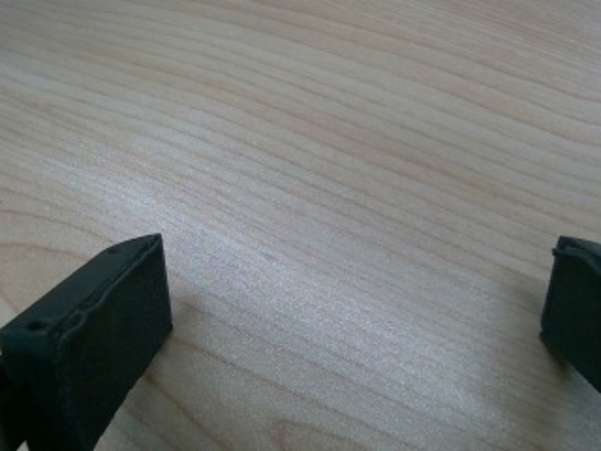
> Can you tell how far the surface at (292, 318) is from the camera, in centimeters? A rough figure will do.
Approx. 10 centimeters.
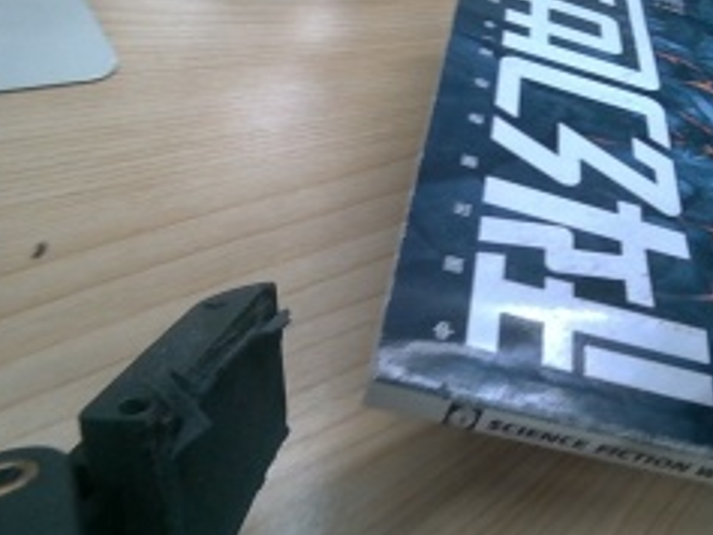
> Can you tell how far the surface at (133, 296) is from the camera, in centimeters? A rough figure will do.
Approx. 15 centimeters.
